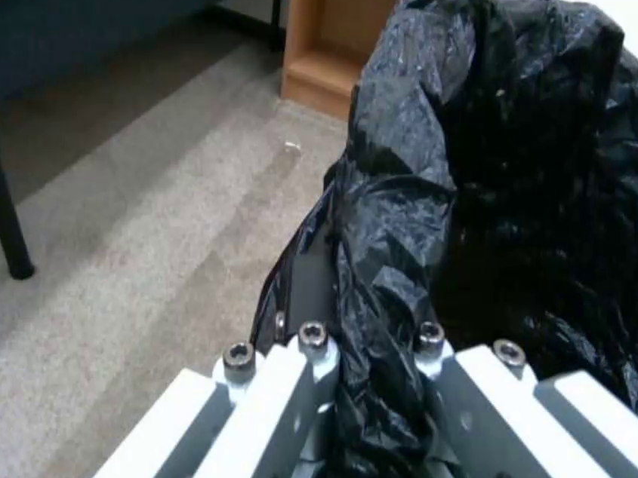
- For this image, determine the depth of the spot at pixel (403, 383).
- Around 0.088 metres.
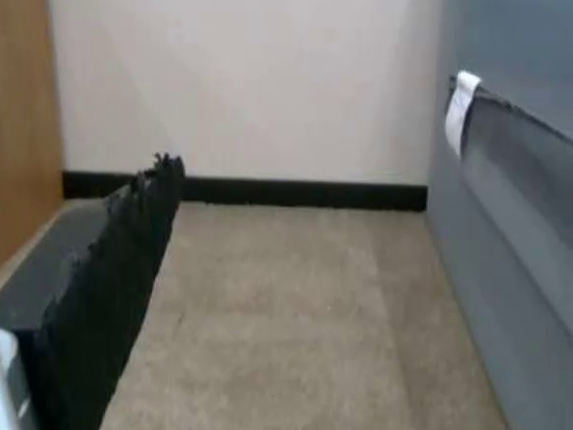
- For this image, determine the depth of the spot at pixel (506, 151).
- Around 0.544 metres.
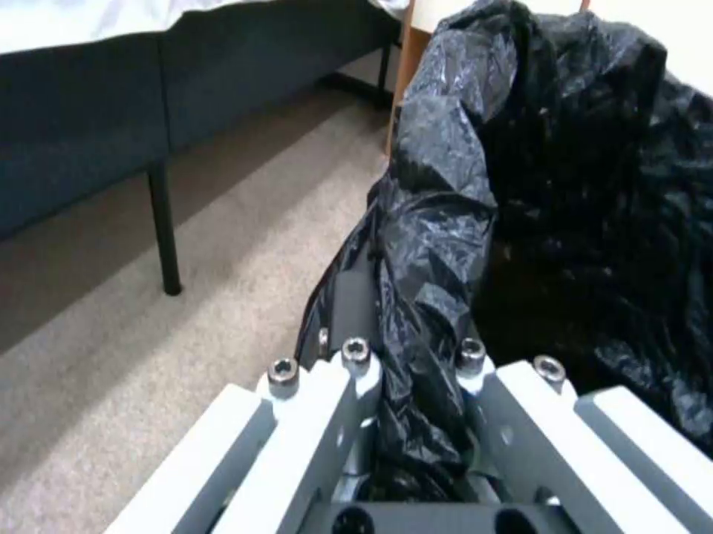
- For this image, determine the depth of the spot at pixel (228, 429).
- Around 0.076 metres.
